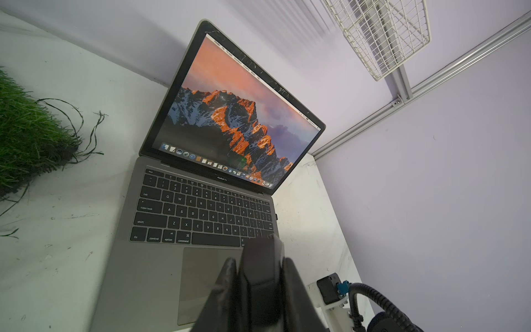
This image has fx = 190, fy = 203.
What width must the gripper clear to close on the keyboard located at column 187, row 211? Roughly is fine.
10 centimetres.

